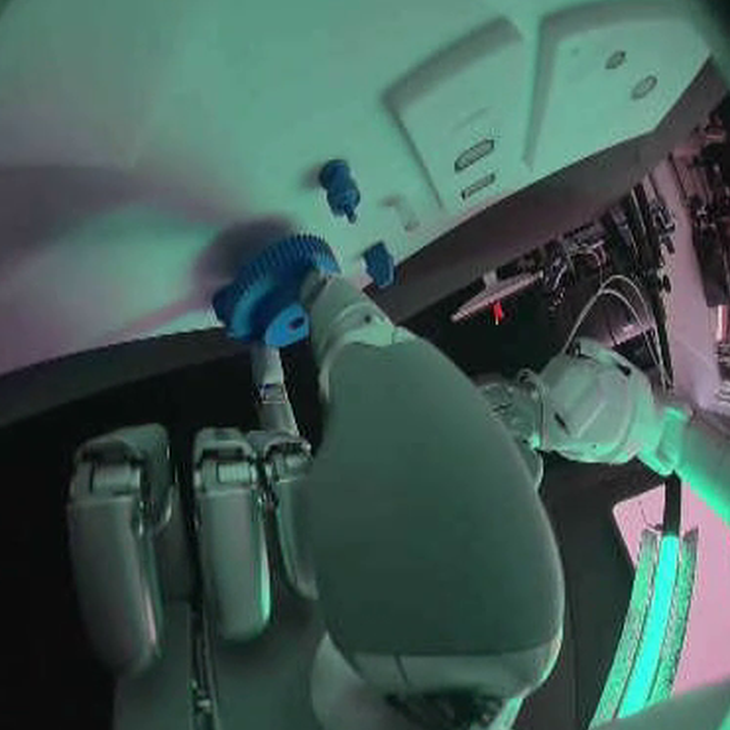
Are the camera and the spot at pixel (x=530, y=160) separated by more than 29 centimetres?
Nope.
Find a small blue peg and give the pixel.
(x=341, y=189)
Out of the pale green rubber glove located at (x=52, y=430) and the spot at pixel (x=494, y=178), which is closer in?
Not visible.
